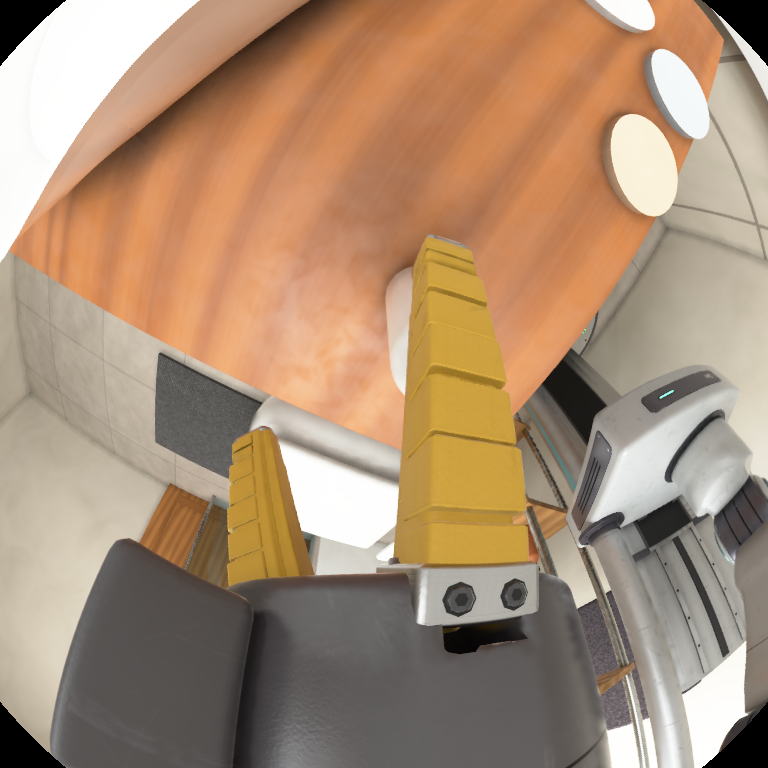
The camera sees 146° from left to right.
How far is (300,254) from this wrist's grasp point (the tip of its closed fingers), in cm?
18.0

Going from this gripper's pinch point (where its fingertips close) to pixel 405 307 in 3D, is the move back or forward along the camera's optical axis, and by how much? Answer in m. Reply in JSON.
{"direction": "forward", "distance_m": 0.028}

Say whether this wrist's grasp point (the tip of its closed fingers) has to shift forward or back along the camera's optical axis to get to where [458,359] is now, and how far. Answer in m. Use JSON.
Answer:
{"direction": "back", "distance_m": 0.084}

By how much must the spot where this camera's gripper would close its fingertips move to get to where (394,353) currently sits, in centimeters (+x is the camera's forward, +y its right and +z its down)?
(1.1, 0.4, -2.7)

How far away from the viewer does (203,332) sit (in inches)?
10.99

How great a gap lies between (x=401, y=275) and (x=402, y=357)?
0.118 metres

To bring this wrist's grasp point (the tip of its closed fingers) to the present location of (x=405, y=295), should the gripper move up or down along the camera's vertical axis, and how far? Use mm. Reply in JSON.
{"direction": "up", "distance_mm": 68}

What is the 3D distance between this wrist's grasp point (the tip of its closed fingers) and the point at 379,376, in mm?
173

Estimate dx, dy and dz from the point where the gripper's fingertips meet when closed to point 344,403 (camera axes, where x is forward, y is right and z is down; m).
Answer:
(0.189, -0.045, 0.010)

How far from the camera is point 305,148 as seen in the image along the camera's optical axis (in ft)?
0.631

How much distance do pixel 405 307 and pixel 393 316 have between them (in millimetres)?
14

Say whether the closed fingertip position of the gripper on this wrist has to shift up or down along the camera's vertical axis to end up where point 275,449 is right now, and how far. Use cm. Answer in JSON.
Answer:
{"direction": "down", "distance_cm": 1.9}

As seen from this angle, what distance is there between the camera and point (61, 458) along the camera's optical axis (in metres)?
1.254

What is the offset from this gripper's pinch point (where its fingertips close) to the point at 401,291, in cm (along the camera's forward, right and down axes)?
(5.9, 1.1, -7.5)

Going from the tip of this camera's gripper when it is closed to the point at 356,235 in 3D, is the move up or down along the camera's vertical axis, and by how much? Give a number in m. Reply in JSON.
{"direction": "up", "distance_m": 0.139}

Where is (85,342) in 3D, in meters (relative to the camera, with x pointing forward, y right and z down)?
(1.135, -1.761, -0.245)

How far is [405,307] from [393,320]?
1.2 cm

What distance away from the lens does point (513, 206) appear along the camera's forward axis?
0.220m

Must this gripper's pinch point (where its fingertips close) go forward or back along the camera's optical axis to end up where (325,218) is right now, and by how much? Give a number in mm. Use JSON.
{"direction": "forward", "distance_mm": 87}

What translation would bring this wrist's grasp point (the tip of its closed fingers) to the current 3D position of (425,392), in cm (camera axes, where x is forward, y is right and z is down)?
(-8.7, 0.6, -1.0)
